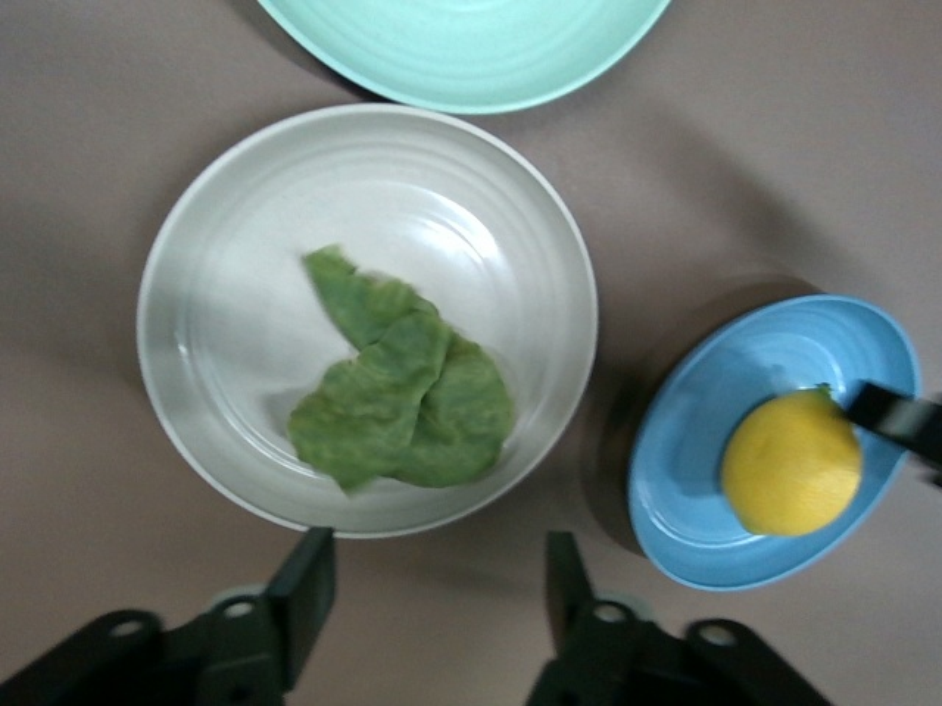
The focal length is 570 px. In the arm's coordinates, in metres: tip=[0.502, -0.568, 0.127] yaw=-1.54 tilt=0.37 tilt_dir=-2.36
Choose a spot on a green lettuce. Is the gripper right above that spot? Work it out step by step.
Green lettuce: pixel (399, 399)
Spot straight below the gripper: (390, 413)
Error right in the picture ≈ 0.005 m
Error up in the picture ≈ 0.006 m
Picture right, in the arm's axes = (cos(yaw), sin(yaw)) = (cos(-1.54), sin(-1.54)) = (0.031, -1.000)
Picture up, in the arm's axes = (-sin(yaw), cos(yaw)) = (1.000, 0.031)
Move = error right * picture right + error up * picture up = 0.005 * (0.031, -1.000) + 0.006 * (1.000, 0.031) = (0.006, -0.005) m
Goal = tip + move = (0.502, -0.568) + (0.006, -0.005) = (0.508, -0.573) m
Distance to move = sqrt(0.006^2 + (-0.005)^2) = 0.008 m
Lined up (within 0.02 m)? 0.008 < 0.02, so yes
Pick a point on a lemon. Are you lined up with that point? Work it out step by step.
Lemon: pixel (791, 461)
Spot straight below the gripper: (390, 413)
Error right in the picture ≈ 0.202 m
Error up in the picture ≈ -0.041 m
Picture right, in the arm's axes = (cos(yaw), sin(yaw)) = (cos(-1.54), sin(-1.54)) = (0.031, -1.000)
Picture up, in the arm's axes = (-sin(yaw), cos(yaw)) = (1.000, 0.031)
Move = error right * picture right + error up * picture up = 0.202 * (0.031, -1.000) + (-0.041) * (1.000, 0.031) = (-0.035, -0.203) m
Goal = tip + move = (0.502, -0.568) + (-0.035, -0.203) = (0.467, -0.771) m
Distance to move = sqrt((-0.035)^2 + (-0.203)^2) = 0.206 m
Lined up (within 0.02 m)? 0.206 >= 0.02, so no
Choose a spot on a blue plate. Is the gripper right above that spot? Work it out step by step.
Blue plate: pixel (707, 458)
Spot straight below the gripper: (390, 413)
Error right in the picture ≈ 0.185 m
Error up in the picture ≈ -0.061 m
Picture right, in the arm's axes = (cos(yaw), sin(yaw)) = (cos(-1.54), sin(-1.54)) = (0.031, -1.000)
Picture up, in the arm's axes = (-sin(yaw), cos(yaw)) = (1.000, 0.031)
Move = error right * picture right + error up * picture up = 0.185 * (0.031, -1.000) + (-0.061) * (1.000, 0.031) = (-0.055, -0.187) m
Goal = tip + move = (0.502, -0.568) + (-0.055, -0.187) = (0.447, -0.755) m
Distance to move = sqrt((-0.055)^2 + (-0.187)^2) = 0.195 m
Lined up (within 0.02 m)? 0.195 >= 0.02, so no
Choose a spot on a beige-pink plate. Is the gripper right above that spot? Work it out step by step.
Beige-pink plate: pixel (222, 281)
Spot straight below the gripper: (390, 413)
Error right in the picture ≈ -0.063 m
Error up in the picture ≈ 0.066 m
Picture right, in the arm's axes = (cos(yaw), sin(yaw)) = (cos(-1.54), sin(-1.54)) = (0.031, -1.000)
Picture up, in the arm's axes = (-sin(yaw), cos(yaw)) = (1.000, 0.031)
Move = error right * picture right + error up * picture up = -0.063 * (0.031, -1.000) + 0.066 * (1.000, 0.031) = (0.064, 0.065) m
Goal = tip + move = (0.502, -0.568) + (0.064, 0.065) = (0.566, -0.503) m
Distance to move = sqrt(0.064^2 + 0.065^2) = 0.091 m
Lined up (within 0.02 m)? 0.091 >= 0.02, so no
